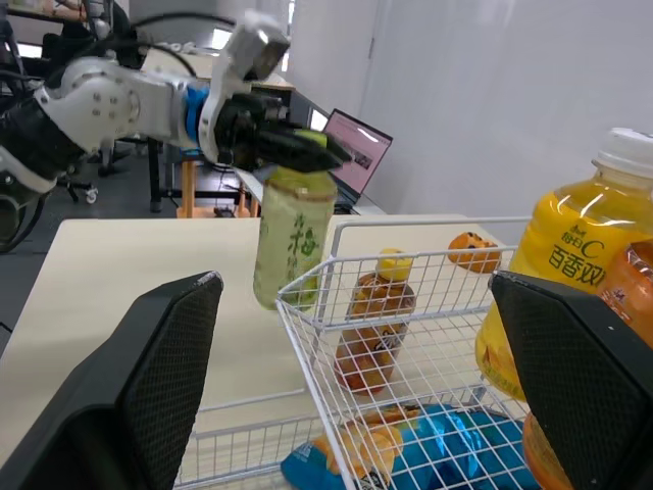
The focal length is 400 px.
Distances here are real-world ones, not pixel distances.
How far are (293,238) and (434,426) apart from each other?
0.17 metres

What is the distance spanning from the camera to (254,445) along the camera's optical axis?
0.34 m

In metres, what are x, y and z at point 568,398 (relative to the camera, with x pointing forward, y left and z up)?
(0.073, -0.045, -0.028)

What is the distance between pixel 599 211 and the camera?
0.630 ft

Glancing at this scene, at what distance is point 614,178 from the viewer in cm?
19.3

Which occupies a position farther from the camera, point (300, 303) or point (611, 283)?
point (300, 303)

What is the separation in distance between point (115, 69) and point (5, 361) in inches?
11.65

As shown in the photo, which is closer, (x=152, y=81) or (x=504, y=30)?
(x=152, y=81)

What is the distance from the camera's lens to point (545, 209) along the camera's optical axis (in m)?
0.21

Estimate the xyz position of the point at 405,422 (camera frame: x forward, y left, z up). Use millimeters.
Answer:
(267, -52, -118)

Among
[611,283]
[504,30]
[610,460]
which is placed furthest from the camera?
[504,30]

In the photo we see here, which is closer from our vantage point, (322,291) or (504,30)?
(322,291)

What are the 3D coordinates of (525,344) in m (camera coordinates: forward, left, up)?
(0.088, -0.044, -0.022)

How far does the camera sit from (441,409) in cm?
28.0

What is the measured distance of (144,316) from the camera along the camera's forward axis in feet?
0.23

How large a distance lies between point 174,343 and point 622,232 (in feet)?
0.66

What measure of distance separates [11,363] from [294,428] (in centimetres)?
27.8

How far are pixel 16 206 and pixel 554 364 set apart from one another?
0.38 meters

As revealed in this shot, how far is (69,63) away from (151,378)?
1.131ft

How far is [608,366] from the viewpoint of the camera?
2.47 inches

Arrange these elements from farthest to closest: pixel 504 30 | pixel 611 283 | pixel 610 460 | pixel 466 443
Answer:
1. pixel 504 30
2. pixel 466 443
3. pixel 611 283
4. pixel 610 460

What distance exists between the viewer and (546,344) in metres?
0.08

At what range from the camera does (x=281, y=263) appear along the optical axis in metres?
0.34
